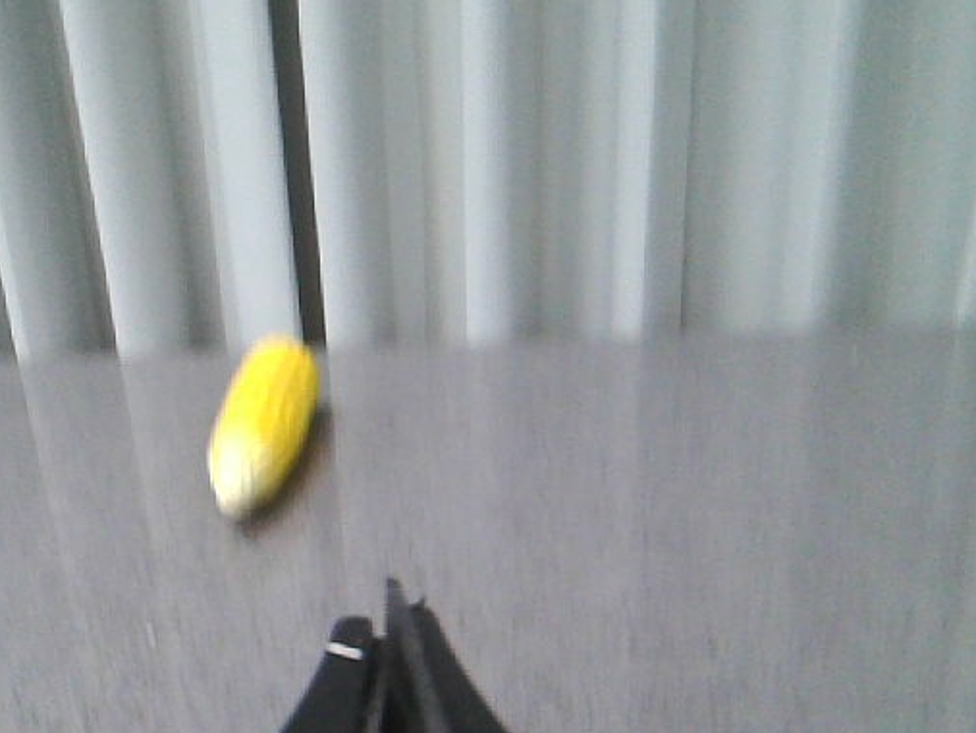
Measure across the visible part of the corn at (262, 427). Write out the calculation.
Actual size ≈ 4.8 cm
Edges: (221, 411), (303, 444)
Apparent size = sqrt((303 - 221)^2 + (444 - 411)^2) = 88 px
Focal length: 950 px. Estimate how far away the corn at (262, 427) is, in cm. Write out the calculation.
Depth = focal length * actual size / apparent size = 950 * 4.8 / 88 = 51.8 cm
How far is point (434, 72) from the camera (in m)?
0.69
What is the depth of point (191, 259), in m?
0.78
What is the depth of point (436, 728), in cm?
8.5
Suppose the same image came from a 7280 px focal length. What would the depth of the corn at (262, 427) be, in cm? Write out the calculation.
Depth = focal length * actual size / apparent size = 7280 * 4.8 / 88 = 397.1 cm
